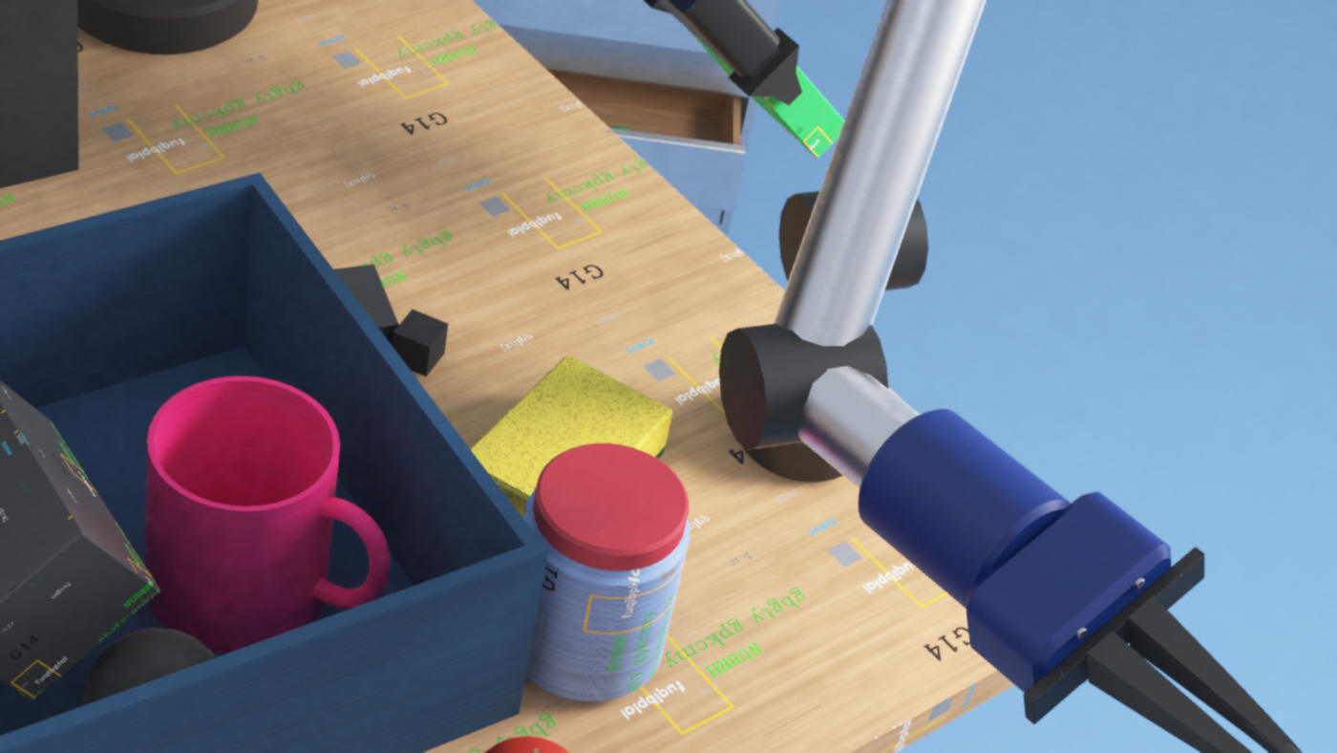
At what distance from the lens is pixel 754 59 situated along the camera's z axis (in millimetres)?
1358

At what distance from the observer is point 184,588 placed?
3.967ft

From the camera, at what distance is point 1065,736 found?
2497mm

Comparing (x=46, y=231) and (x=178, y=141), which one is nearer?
(x=46, y=231)

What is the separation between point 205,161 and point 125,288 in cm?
21.5

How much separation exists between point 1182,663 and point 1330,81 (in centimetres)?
257.6

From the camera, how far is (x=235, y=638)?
4.025ft

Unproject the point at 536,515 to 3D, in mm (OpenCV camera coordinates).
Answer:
(-64, 67, 1196)

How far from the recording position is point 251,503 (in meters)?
1.288

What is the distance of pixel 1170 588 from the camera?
1.041m

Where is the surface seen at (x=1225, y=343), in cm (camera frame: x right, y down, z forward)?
(66.9, -4.0, 298.7)

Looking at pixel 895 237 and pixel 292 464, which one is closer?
pixel 895 237

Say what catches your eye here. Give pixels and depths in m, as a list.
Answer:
- mug (247, 550): 1.184 m

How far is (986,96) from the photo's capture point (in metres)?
3.283

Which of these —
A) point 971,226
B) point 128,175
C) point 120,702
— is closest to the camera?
point 120,702

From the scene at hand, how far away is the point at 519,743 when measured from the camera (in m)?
1.159

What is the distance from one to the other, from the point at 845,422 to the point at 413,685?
0.795ft

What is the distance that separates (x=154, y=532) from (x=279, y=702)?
13.6 cm
